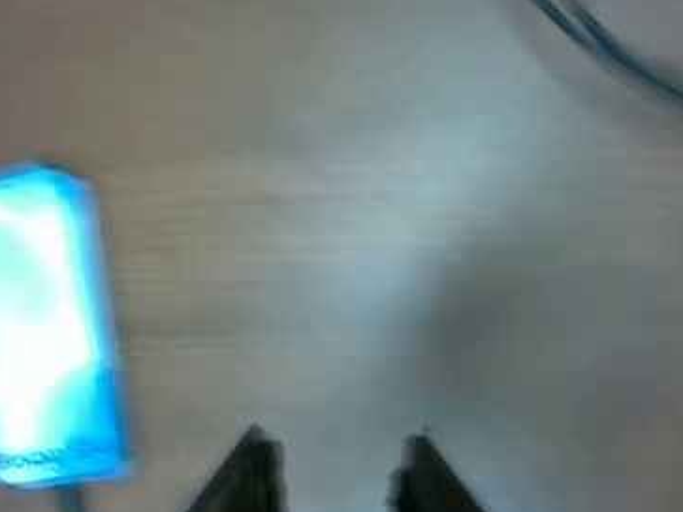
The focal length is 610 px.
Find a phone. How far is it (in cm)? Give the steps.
Pixel: (10, 215)
Opposite edges: (3, 170), (63, 482)
Apparent size = √((63 - 3)² + (482 - 170)²) = 318 px
True size ≈ 16.3 cm
Depth = focal length × true size / apparent size = 610 × 16.3 / 318 = 31.3 cm
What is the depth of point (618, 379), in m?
0.276
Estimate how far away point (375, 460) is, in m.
0.293
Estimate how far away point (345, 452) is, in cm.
29.5
